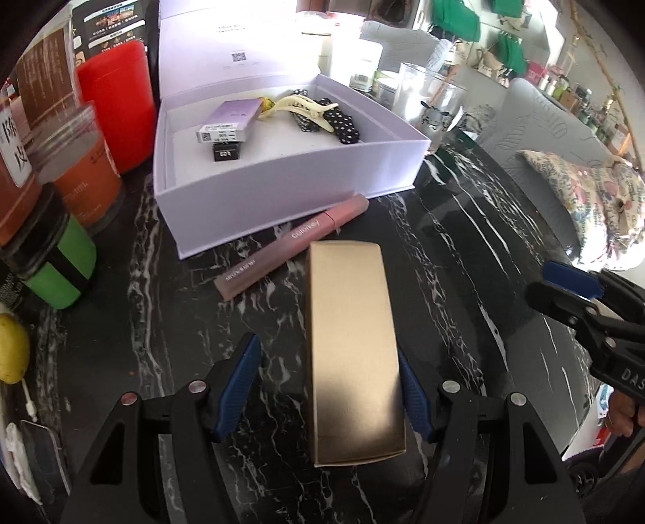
Range to the pink tube seen at 290,246?
Options: 246 millimeters | 158 millimeters | 382 millimeters
Answer:
158 millimeters
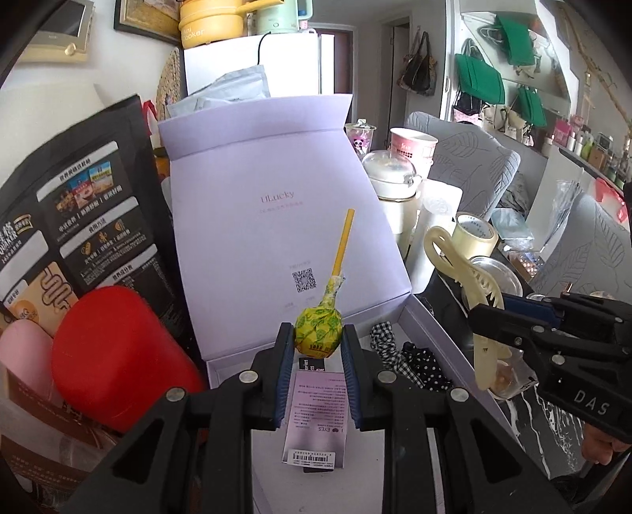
Range to the open lilac box seen at 431,327?
Options: 223 millimeters | 153 millimeters
Answer:
223 millimeters
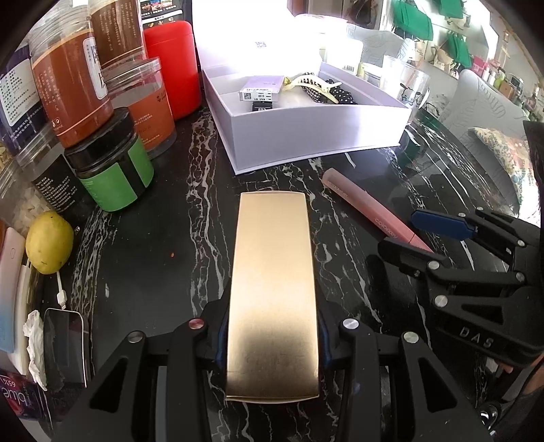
Range to the white box seen at 320,133?
Options: 176 millimeters | 310 millimeters | 100 millimeters | 547 millimeters
Answer:
176 millimeters
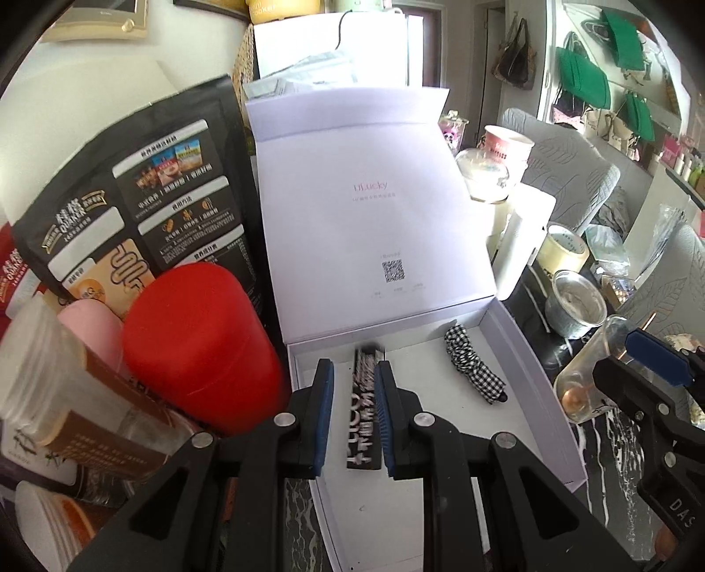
Range to the open white cardboard box seen at 523,380?
Options: 223 millimeters | 404 millimeters
Answer:
223 millimeters
